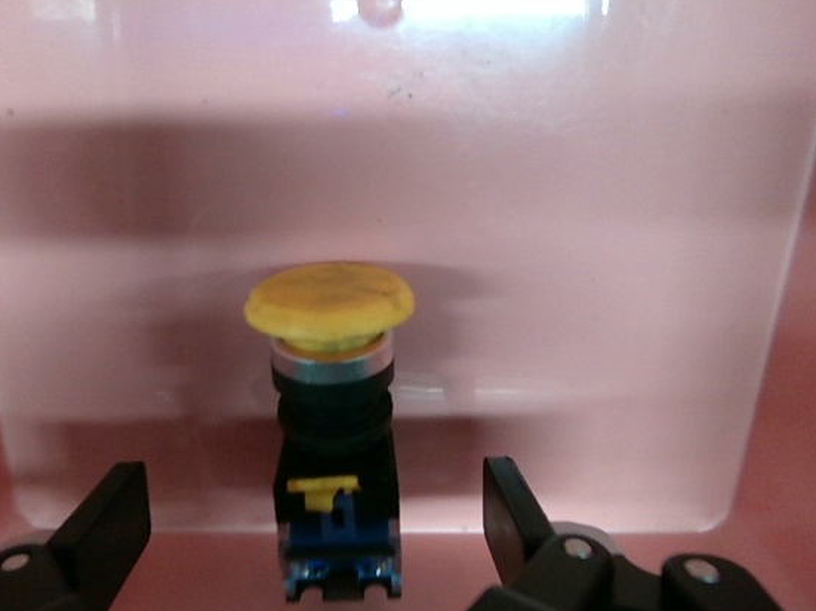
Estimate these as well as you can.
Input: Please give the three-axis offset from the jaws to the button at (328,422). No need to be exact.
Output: 4 millimeters right / 28 millimeters up / 24 millimeters back
